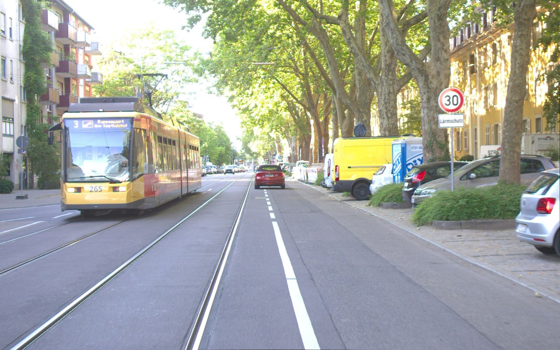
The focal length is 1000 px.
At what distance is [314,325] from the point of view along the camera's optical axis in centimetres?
920

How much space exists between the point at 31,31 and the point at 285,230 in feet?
163

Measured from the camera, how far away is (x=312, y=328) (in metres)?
8.99

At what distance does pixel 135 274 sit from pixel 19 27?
53.1 m

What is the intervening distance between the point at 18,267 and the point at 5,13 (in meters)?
48.4

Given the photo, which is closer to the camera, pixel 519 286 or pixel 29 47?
pixel 519 286

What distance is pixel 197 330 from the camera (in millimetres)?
9084

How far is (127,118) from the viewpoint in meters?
27.8

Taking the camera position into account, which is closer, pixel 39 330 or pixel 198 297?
pixel 39 330

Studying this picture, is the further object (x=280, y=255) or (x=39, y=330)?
(x=280, y=255)

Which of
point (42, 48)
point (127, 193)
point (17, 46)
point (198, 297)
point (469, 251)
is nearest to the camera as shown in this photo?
point (198, 297)

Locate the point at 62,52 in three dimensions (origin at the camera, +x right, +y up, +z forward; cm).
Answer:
(-1499, 823, 6952)

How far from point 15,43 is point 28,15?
427cm

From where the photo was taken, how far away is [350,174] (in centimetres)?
3981

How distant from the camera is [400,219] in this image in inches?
1040

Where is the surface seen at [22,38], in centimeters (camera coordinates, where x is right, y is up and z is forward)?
(-1655, 856, 6467)

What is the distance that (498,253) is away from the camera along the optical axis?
1717 cm

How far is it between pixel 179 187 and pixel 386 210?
25.6ft

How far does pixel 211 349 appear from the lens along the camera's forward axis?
807 centimetres

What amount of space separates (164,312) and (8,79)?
5335 centimetres

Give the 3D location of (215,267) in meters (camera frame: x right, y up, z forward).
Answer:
(-0.90, -1.38, 14.38)

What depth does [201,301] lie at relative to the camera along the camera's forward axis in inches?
430

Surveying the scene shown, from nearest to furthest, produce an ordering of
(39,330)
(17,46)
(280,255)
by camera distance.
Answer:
(39,330)
(280,255)
(17,46)
